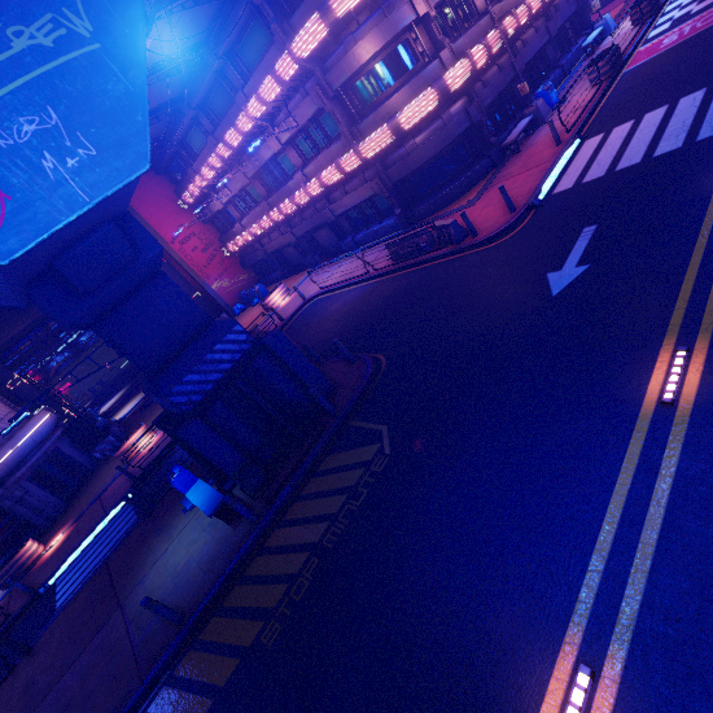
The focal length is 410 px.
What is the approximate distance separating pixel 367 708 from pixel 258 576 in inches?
173

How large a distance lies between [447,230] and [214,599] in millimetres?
14088

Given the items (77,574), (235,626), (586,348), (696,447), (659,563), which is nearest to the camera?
(659,563)

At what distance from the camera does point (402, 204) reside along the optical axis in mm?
21810

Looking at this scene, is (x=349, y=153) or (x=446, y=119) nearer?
(x=446, y=119)

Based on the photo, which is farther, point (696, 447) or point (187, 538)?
point (187, 538)

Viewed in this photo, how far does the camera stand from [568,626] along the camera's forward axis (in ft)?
16.1

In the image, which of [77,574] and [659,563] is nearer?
[659,563]

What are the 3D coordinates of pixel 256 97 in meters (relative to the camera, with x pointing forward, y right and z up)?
(21.28, -4.92, 12.81)

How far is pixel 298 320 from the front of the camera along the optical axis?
23388 mm

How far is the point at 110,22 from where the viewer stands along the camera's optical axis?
8.33 meters

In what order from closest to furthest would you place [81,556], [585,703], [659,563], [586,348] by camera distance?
1. [585,703]
2. [659,563]
3. [586,348]
4. [81,556]

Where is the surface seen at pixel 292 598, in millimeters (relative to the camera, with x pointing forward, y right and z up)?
(8265, -1267, -4858)

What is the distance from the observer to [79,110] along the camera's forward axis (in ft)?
26.2

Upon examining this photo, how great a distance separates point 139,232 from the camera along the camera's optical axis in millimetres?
11111

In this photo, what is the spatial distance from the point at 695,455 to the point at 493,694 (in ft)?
13.4

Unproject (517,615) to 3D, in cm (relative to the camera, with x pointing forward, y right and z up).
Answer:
(536, 218, -348)

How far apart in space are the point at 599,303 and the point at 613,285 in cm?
59

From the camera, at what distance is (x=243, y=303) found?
37.4 m

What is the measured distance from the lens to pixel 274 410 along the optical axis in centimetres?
1207

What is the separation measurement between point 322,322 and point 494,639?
16462mm

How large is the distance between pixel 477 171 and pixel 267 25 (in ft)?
37.7

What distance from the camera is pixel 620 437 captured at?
20.5 feet
